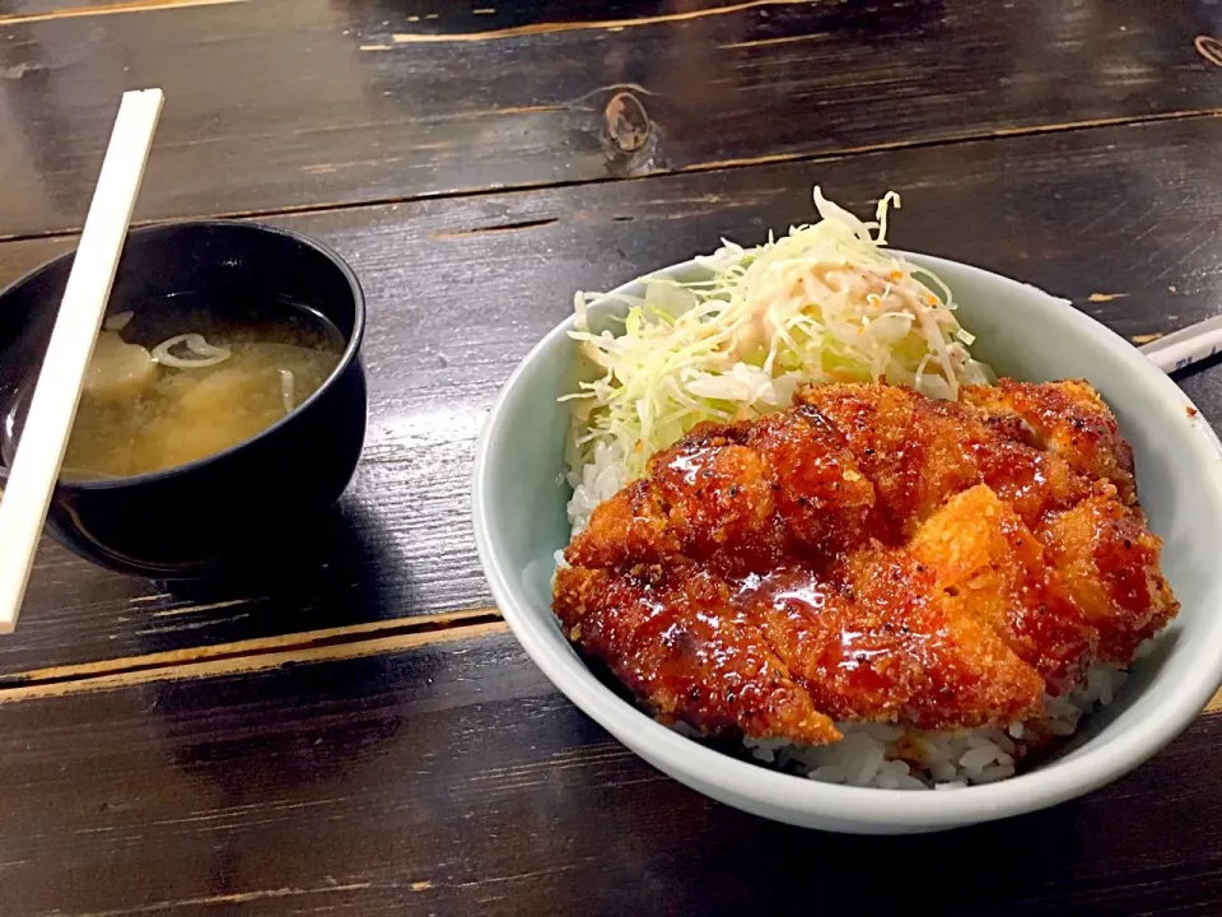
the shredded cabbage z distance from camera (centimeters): 42.4
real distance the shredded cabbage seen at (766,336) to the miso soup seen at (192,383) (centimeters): 15.9
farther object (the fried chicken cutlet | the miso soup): miso soup
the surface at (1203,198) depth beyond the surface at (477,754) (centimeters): 16.5
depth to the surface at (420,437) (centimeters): 47.3
